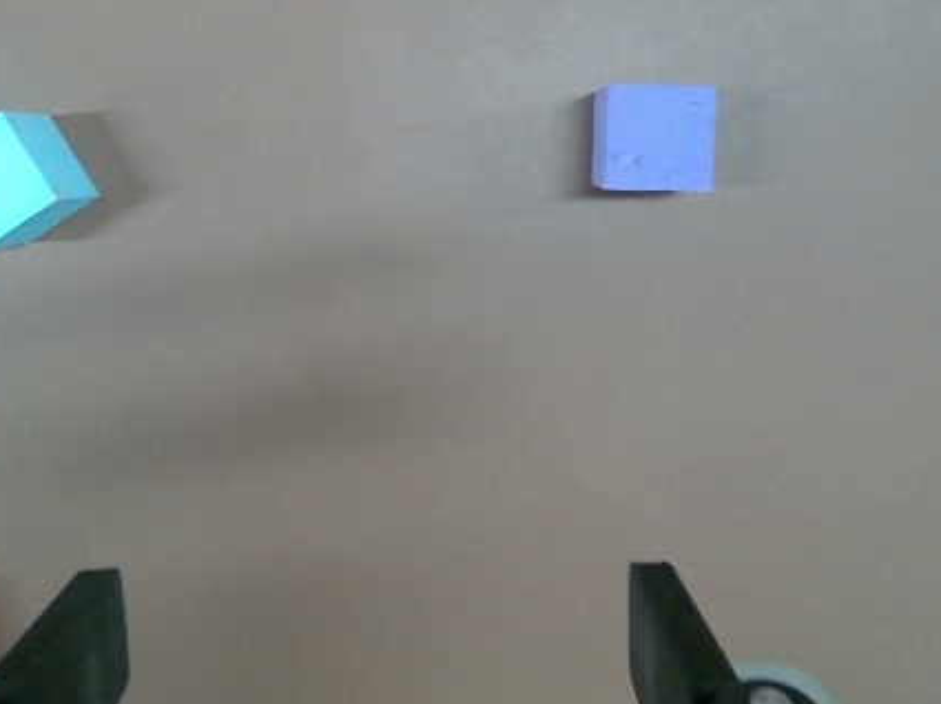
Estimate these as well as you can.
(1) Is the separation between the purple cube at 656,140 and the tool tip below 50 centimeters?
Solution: yep
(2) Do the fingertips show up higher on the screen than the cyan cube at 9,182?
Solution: nope
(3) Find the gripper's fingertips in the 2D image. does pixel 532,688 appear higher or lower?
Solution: lower
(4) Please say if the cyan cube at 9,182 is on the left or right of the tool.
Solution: left
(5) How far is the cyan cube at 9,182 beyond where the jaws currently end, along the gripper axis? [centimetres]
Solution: approximately 34.8 centimeters
